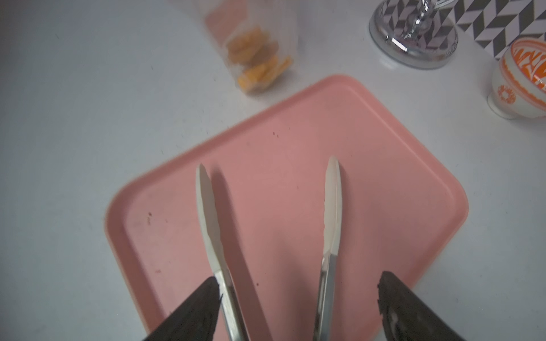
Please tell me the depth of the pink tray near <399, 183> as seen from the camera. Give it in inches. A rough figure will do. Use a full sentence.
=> The distance between the lens and the pink tray near <399, 183> is 9 inches.
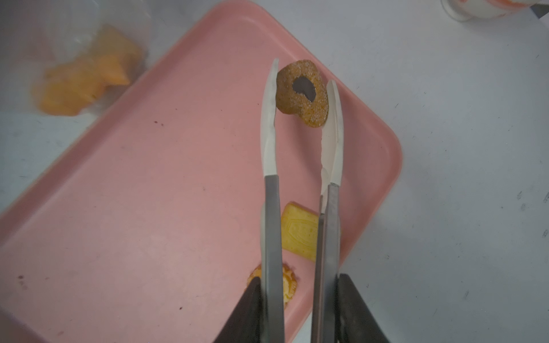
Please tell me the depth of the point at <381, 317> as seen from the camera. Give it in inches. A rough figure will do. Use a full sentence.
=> The distance between the lens and the point at <381, 317> is 7 inches.
